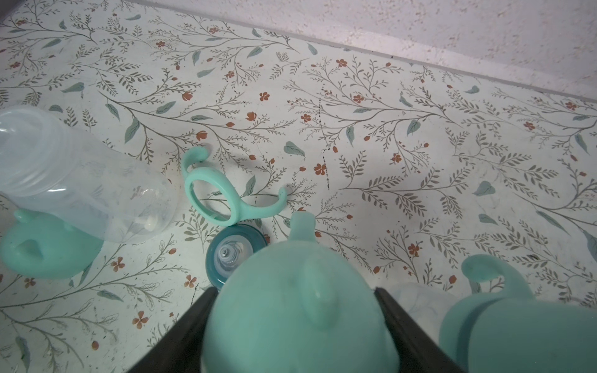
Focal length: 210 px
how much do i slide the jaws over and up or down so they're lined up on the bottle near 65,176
Left 153 millimeters and up 30 millimeters.
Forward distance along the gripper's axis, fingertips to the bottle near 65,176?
60 millimeters.
